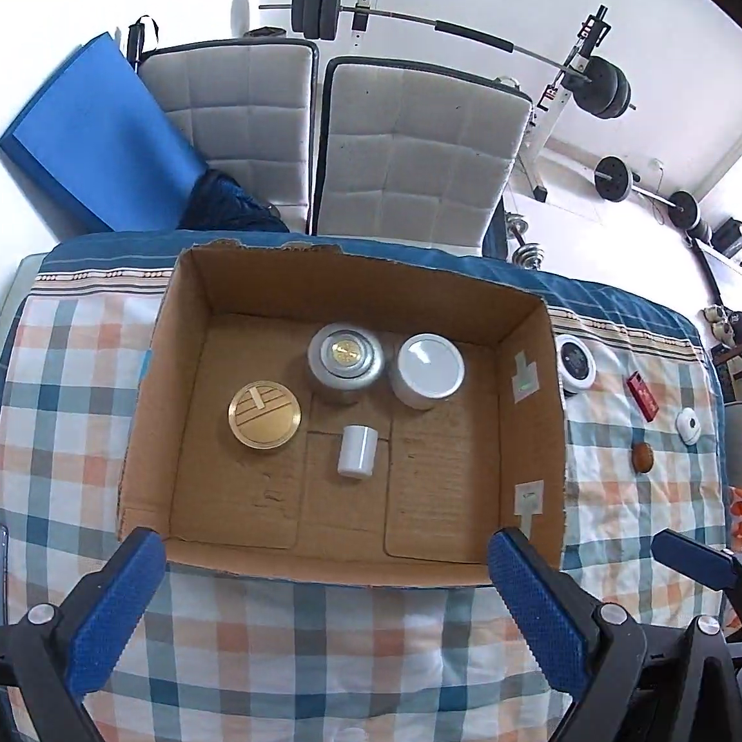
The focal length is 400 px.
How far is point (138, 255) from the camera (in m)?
0.41
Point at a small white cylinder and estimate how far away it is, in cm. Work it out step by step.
Location: (357, 450)
Edges: (353, 477), (362, 425)
Apparent span = √((362 - 353)² + (477 - 425)²) = 53 px
True span ≈ 4.7 cm
Distance = focal length × true span / apparent span = 400 × 4.7 / 53 = 35.5 cm
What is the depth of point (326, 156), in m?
0.62
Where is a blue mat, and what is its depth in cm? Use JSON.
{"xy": [96, 163], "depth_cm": 46.5}
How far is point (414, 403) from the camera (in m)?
0.37
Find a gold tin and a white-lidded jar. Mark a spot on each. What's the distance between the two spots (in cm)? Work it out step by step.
Gold tin: pixel (263, 414), depth ≈ 34.4 cm
White-lidded jar: pixel (428, 369), depth ≈ 35.4 cm
Difference across the image ≈ 15.4 cm
Depth difference = 35.4 - 34.4 = 1.0 cm
Distance = √(difference across the image² + depth difference²) = √(15.4² + 1.0²) = 15.4 cm
